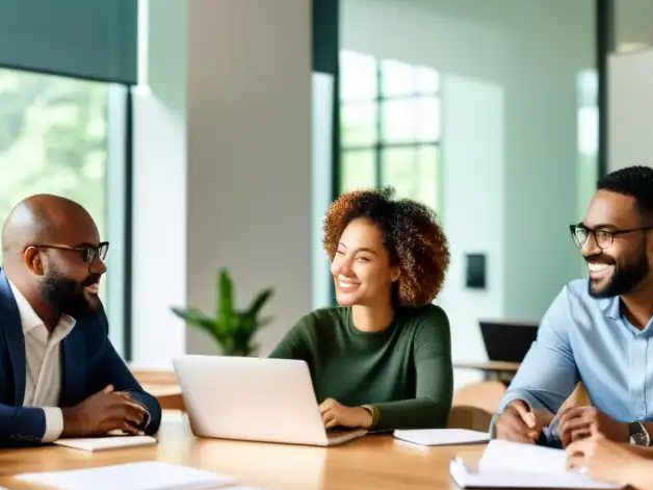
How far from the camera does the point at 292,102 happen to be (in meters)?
6.95

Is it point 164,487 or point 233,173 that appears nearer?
point 164,487

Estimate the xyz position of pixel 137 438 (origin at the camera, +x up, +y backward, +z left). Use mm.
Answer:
(-433, -2416, 422)

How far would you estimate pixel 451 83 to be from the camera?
632 cm

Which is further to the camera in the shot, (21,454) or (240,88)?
(240,88)

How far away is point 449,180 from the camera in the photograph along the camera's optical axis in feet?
20.7

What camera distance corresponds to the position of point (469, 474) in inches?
75.2

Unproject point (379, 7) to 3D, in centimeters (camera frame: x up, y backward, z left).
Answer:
(151, -685, -33)

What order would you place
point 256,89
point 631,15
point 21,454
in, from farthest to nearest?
point 256,89
point 631,15
point 21,454

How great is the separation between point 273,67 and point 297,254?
3.98ft

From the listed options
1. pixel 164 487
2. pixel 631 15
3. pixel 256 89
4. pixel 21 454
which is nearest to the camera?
pixel 164 487

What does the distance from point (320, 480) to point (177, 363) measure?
2.06ft

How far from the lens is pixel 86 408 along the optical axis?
8.16 feet

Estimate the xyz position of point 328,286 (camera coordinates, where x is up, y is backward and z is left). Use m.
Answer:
(-0.28, -7.22, -0.01)

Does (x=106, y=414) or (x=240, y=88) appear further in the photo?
(x=240, y=88)

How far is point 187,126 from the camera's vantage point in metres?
6.30

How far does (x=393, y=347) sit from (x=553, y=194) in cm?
321

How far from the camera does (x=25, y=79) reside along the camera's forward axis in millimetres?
6034

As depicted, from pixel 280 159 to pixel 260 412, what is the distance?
4.59 metres

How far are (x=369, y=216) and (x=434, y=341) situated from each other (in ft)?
1.39

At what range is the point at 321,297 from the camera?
7.23m

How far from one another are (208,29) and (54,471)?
4733 millimetres

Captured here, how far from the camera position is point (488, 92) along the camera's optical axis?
6168mm
